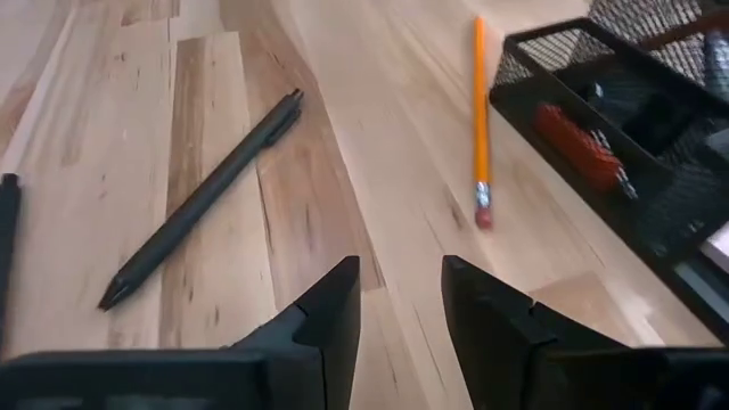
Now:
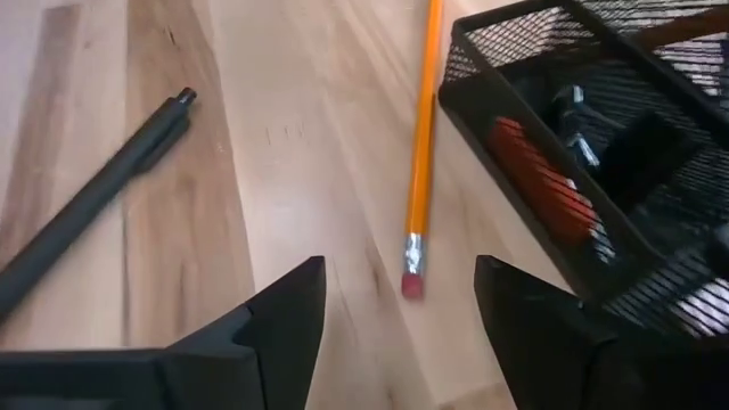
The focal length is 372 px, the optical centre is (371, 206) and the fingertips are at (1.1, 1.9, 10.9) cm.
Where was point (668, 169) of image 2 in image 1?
[670, 137]
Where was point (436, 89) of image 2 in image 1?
[487, 91]
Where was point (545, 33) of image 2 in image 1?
[570, 50]
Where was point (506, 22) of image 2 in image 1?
[540, 38]
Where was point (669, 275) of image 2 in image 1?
[677, 185]
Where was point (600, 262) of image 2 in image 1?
[627, 197]
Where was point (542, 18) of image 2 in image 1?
[567, 37]
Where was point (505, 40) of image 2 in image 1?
[538, 53]
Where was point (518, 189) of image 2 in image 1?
[557, 153]
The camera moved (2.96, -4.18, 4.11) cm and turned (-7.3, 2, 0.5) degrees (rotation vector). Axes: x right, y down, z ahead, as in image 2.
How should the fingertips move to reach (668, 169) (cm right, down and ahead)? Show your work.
Same point in image 1: (670, 137)
Lens distortion: small
Without the rotation = (670, 137) rotated by (7.3, -2, -0.5) degrees = (658, 87)
Shift in y = 87 - 169 = -82 px
Pixels from centre = 87 - 206 = -119 px
Depth = (focal length * move down - pixels from centre * move ahead) / shift = (372 * (-4.18) - (-119) * 4.11) / (-82) = (-1554.96 - (-489.09)) / (-82) = -1065.87 / (-82) = 13.0 cm
Right of the camera = (x - centre x) * depth / focal length = (668 - 371) * 13.0 / 372 = 10.4 cm
Down from the camera = (y - centre y) * depth / focal length = (169 - 206) * 13.0 / 372 = -1.3 cm
From the fingertips = (right, down, depth) - fingertips = (10.4, -1.3, 13.0) - (1.1, 1.9, 10.9) = (9.3, -3.2, 2.1) cm
Between the fingers? no
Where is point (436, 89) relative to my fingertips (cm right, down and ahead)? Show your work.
Same point in image 1: (487, 91)
Lens distortion: small
Without the rotation = (487, 91) rotated by (7.3, -2, -0.5) degrees = (477, 37)
Shift in y = 37 - 89 = -52 px
Pixels from centre = 37 - 206 = -169 px
Depth = (focal length * move down - pixels from centre * move ahead) / shift = (372 * (-4.18) - (-169) * 4.11) / (-52) = (-1554.96 - (-694.59)) / (-52) = -860.37 / (-52) = 16.5 cm
Right of the camera = (x - centre x) * depth / focal length = (436 - 371) * 16.5 / 372 = 2.9 cm
Down from the camera = (y - centre y) * depth / focal length = (89 - 206) * 16.5 / 372 = -5.2 cm
From the fingertips = (right, down, depth) - fingertips = (2.9, -5.2, 16.5) - (1.1, 1.9, 10.9) = (1.8, -7.1, 5.6) cm
Between the fingers? no
